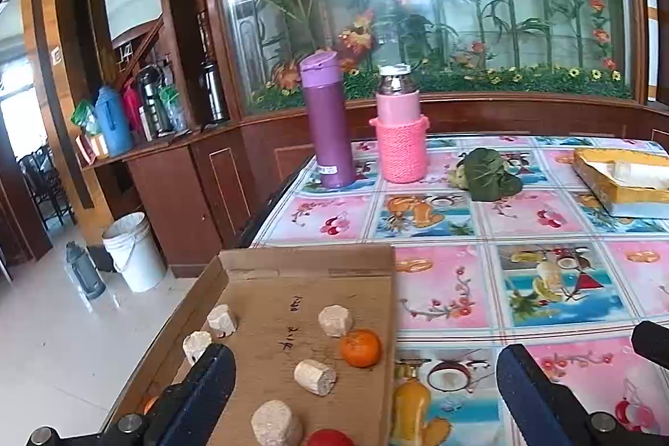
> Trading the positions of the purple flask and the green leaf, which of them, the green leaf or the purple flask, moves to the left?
the green leaf
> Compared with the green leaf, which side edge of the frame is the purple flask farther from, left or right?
right
